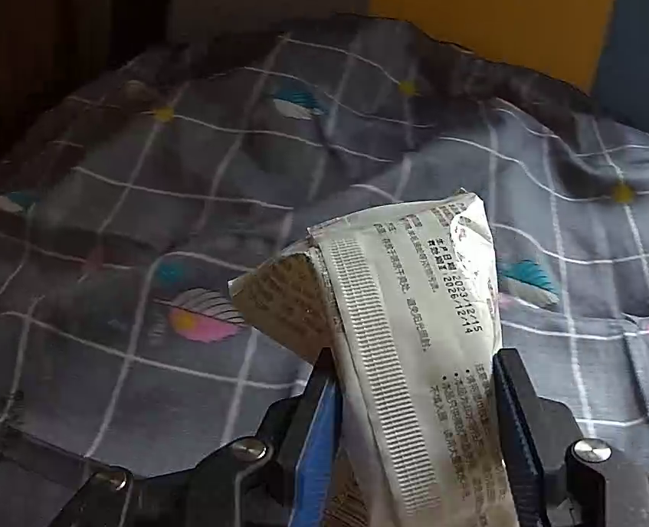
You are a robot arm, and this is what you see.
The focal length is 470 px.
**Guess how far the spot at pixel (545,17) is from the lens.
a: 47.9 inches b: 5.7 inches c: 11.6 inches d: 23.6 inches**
d: 23.6 inches

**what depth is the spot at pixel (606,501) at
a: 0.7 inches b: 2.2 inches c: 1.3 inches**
b: 2.2 inches

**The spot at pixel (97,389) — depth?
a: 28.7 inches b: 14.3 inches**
b: 14.3 inches

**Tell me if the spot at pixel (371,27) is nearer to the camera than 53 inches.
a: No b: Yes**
b: Yes

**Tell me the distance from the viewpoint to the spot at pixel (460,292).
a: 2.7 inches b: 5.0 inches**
b: 5.0 inches

